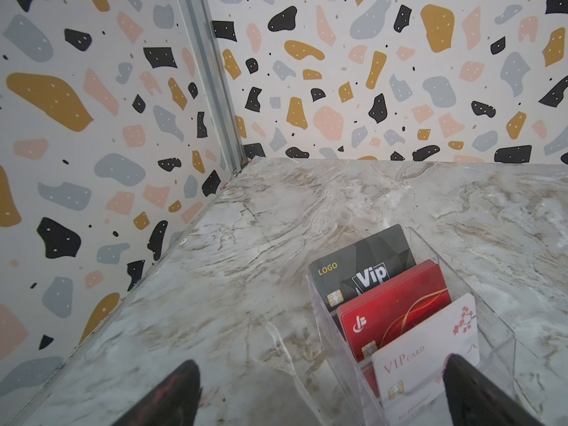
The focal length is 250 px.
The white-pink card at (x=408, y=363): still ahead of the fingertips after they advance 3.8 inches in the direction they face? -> No.
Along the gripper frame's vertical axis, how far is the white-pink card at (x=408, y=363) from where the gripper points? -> Down: 1.8 inches.
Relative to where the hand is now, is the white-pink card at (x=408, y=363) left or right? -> Right.
